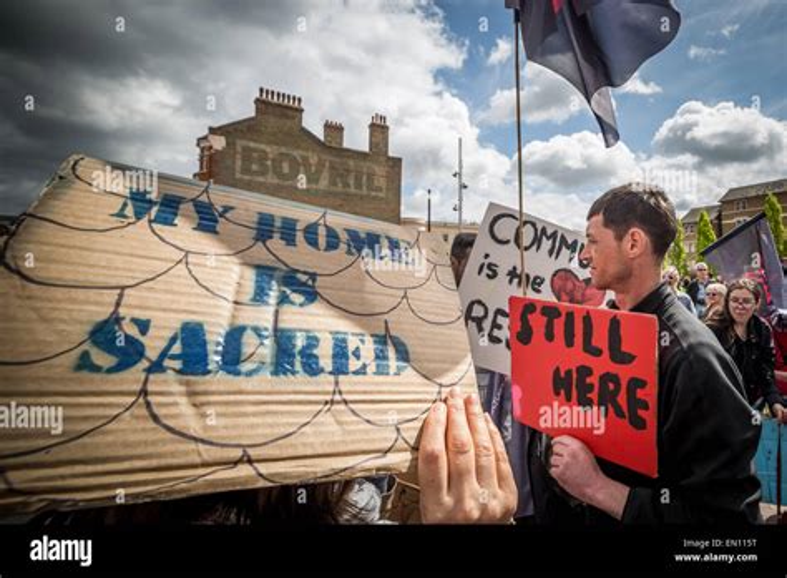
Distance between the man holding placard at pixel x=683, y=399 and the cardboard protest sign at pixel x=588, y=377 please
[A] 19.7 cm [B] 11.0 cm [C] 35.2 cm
A
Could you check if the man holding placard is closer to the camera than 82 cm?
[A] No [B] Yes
A
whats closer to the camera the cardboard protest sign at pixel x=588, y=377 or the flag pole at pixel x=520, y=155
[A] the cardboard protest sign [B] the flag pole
A
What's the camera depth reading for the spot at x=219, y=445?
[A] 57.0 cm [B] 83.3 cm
B
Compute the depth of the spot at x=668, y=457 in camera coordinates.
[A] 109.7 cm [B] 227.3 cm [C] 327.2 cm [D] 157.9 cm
A
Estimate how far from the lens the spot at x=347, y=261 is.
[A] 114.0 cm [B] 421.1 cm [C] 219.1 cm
A
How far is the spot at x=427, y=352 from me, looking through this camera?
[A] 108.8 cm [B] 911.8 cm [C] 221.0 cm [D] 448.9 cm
A
